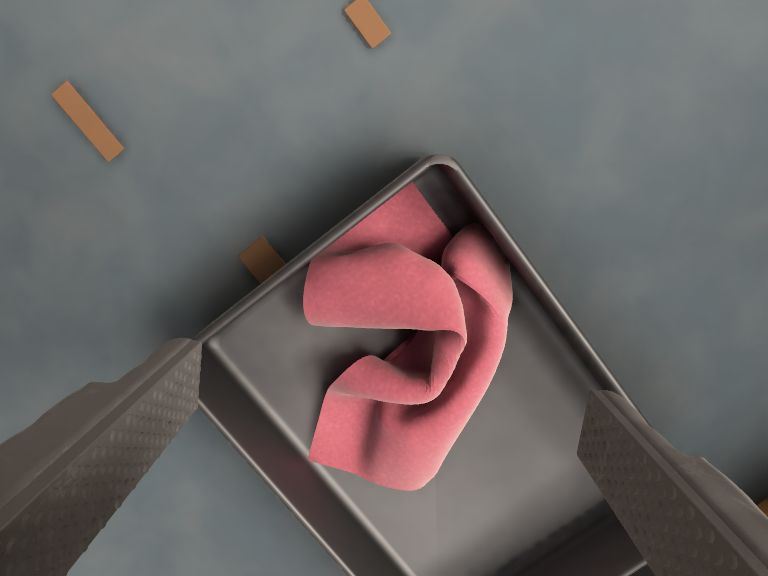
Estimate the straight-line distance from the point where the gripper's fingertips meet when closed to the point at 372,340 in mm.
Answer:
116

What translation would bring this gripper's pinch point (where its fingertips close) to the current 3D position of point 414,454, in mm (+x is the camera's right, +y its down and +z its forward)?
(13, 47, 102)

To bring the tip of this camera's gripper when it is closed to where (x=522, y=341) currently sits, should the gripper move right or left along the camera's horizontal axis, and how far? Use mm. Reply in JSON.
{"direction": "right", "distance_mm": 70}

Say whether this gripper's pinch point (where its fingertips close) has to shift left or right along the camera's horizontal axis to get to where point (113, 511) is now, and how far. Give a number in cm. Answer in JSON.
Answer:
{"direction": "left", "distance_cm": 6.6}

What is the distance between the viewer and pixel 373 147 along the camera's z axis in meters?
0.304

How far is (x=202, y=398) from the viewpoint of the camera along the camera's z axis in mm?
281

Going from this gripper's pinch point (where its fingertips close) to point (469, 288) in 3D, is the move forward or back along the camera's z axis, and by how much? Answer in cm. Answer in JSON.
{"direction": "forward", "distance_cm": 8.5}

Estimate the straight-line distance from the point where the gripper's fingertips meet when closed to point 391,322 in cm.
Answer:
7.3

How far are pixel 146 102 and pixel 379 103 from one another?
115mm

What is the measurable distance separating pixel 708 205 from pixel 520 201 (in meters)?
0.096

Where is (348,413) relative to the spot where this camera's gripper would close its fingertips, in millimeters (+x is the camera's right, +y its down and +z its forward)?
(-22, 30, 120)

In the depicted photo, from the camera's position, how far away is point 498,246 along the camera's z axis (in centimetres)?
30.2

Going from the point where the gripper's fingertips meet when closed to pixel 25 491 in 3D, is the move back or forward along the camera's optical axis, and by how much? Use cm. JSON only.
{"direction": "back", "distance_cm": 9.8}

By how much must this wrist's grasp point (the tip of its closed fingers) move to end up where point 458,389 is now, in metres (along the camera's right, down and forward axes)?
(0.033, 0.012, 0.089)

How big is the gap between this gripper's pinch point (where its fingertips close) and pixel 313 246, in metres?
0.089

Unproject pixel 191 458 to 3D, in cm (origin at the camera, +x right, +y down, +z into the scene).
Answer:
(-10.7, 9.5, 33.9)

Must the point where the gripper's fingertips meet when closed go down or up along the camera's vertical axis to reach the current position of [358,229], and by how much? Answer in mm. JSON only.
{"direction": "up", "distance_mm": 66}

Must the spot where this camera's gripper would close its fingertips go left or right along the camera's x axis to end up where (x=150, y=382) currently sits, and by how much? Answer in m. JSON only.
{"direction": "left", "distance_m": 0.065}

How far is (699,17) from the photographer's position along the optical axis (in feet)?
0.959

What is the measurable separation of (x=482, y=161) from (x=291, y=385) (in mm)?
153
